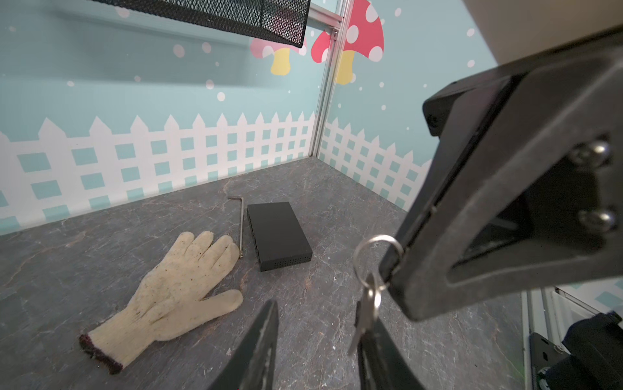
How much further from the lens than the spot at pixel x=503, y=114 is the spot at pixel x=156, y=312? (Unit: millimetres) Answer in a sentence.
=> It's 227 millimeters deeper.
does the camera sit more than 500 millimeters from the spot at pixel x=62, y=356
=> nope
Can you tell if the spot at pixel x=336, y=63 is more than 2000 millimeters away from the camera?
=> nope
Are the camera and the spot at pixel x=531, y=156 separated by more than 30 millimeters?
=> yep
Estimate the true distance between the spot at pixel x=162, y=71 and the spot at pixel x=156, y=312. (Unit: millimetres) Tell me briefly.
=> Roughly 422 millimeters in a straight line.
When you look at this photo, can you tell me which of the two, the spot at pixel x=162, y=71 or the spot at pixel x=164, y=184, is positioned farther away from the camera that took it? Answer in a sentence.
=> I think the spot at pixel x=164, y=184.
